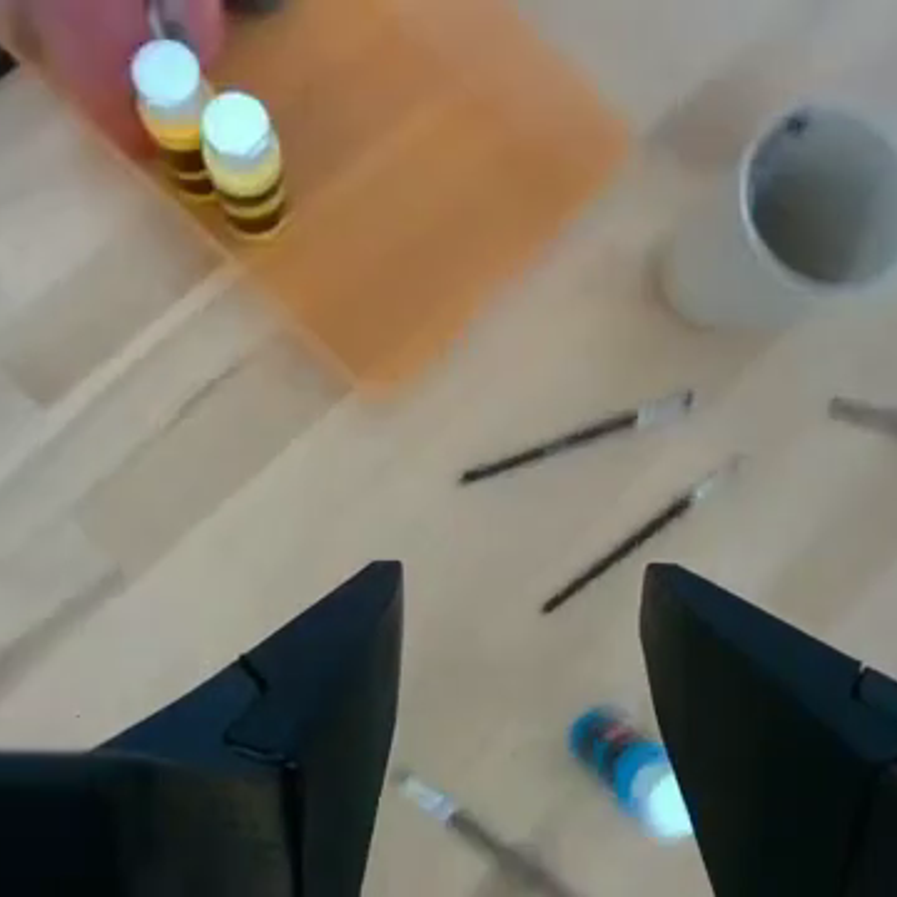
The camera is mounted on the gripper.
**If the yellow paint bottle @ <242, 150> were slid sideways to the nearer side edge of the photo, which edge would it reach, right or left?**
left

**From the wrist camera's view, which side of the thin dark paintbrush @ <673, 407> faces away from the gripper: left or right?**
right

**To give the yellow paint bottle @ <242, 150> more sideways clearance from the thin dark paintbrush @ <673, 407>, which way should the yellow paint bottle @ <242, 150> be slid in the image, right or left?**
left

